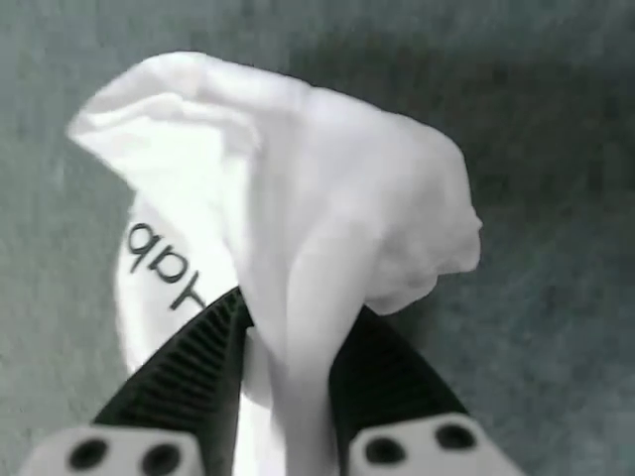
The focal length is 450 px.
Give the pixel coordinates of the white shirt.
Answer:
[288,189]

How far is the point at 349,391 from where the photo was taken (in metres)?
0.092

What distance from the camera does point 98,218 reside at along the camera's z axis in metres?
0.247

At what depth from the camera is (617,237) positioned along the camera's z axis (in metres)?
0.134

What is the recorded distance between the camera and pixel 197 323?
0.359 feet

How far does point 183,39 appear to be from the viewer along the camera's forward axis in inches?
8.26

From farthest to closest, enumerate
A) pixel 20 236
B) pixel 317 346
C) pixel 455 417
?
pixel 20 236 → pixel 317 346 → pixel 455 417

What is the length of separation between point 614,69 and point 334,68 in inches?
3.59

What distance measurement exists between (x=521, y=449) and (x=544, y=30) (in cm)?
13.4

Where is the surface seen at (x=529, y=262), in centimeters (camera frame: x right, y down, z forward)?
(7.0, 1.0, 14.6)

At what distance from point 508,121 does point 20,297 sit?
299 mm

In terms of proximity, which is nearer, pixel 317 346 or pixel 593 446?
pixel 317 346

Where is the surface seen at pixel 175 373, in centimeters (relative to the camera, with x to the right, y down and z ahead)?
(-2.8, 2.9, 9.3)

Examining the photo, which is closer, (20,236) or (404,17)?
(404,17)

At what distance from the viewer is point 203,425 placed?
0.268ft

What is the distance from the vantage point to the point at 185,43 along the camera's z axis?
0.687ft

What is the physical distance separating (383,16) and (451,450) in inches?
5.66

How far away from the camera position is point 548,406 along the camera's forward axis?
145mm
